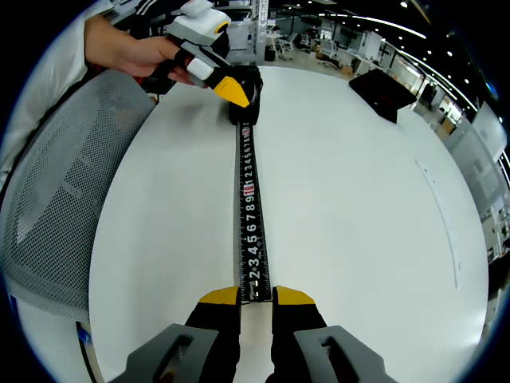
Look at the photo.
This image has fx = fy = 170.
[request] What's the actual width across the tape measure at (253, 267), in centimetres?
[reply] 2.2 cm
